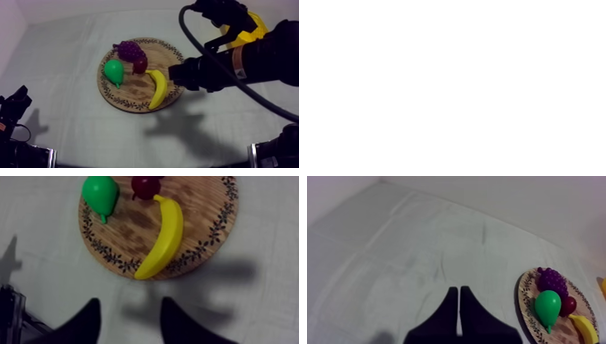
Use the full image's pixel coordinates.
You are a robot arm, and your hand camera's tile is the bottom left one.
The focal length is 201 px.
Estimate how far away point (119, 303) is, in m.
0.34
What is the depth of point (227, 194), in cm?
28.4
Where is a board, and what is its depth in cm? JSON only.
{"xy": [207, 206], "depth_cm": 29.9}
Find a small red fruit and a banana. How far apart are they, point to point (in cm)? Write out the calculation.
Small red fruit: pixel (145, 186), depth ~ 31.0 cm
Banana: pixel (163, 236), depth ~ 28.4 cm
Difference across the image ~ 9.3 cm
Depth difference = 31.0 - 28.4 = 2.6 cm
Straight-line distance = sqrt(difference across the image**2 + depth difference**2) = sqrt(9.3**2 + 2.6**2) = 9.7 cm
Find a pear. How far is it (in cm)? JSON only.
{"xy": [100, 193], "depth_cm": 32.9}
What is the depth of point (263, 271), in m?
0.26
